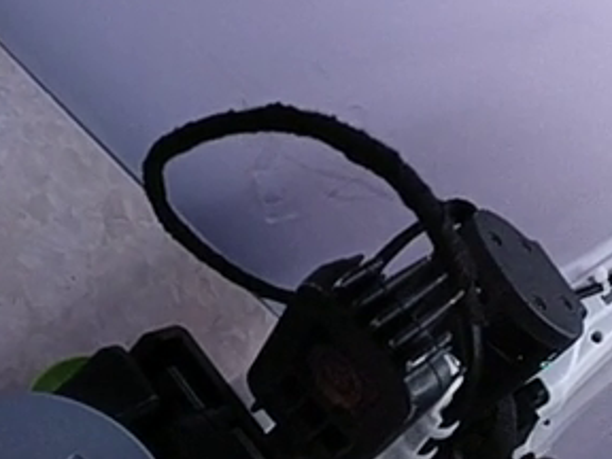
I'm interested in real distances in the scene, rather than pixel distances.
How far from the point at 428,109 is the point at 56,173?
0.343 m

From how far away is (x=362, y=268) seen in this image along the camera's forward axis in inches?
5.70

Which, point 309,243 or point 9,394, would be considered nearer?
point 9,394

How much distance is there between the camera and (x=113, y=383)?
0.612ft

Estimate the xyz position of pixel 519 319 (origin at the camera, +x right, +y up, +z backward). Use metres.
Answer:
(0.067, -0.029, -0.228)

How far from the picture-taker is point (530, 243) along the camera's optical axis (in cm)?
26.6

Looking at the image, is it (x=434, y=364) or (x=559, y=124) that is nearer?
(x=434, y=364)

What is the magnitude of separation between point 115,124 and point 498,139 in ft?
1.314

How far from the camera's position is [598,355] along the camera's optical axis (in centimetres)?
31.2

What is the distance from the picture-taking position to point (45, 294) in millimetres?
525

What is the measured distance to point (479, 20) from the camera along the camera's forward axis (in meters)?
0.648

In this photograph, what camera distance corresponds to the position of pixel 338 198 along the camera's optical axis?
740 millimetres

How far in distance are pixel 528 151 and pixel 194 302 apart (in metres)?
0.331

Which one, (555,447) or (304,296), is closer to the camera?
(304,296)

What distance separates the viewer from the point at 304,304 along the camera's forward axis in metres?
0.149

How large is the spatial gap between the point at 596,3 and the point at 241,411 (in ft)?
1.814

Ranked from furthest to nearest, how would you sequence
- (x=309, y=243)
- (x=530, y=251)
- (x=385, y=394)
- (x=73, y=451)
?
(x=309, y=243)
(x=530, y=251)
(x=385, y=394)
(x=73, y=451)

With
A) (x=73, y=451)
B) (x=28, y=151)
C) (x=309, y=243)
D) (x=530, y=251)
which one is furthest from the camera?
(x=309, y=243)

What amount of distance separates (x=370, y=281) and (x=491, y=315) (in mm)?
100

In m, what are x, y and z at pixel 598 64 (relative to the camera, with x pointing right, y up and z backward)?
(0.265, 0.139, -0.630)

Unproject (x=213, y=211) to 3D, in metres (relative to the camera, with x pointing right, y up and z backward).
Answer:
(-0.096, 0.019, -0.782)

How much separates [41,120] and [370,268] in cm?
59.5

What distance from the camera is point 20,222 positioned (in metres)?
0.557
